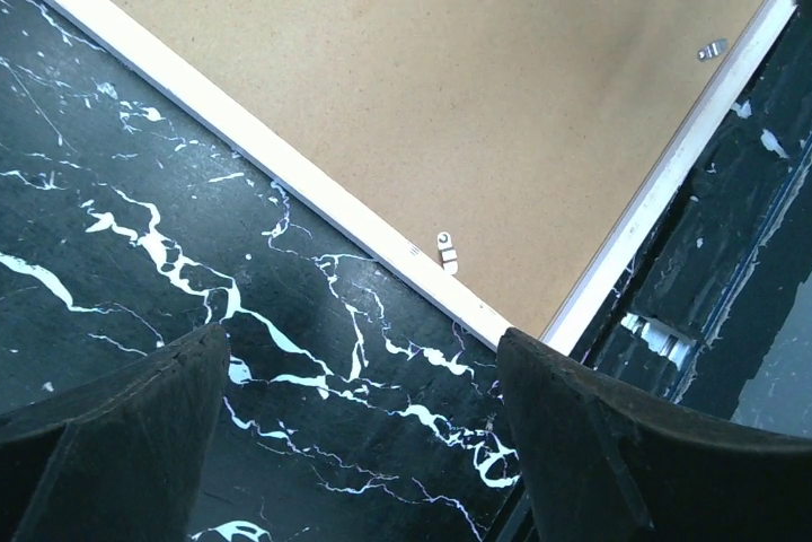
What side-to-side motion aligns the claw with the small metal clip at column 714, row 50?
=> Probably 21.2 centimetres right.
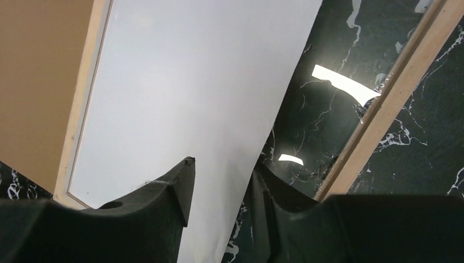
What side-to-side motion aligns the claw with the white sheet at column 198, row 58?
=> Probably 2.6 centimetres left.
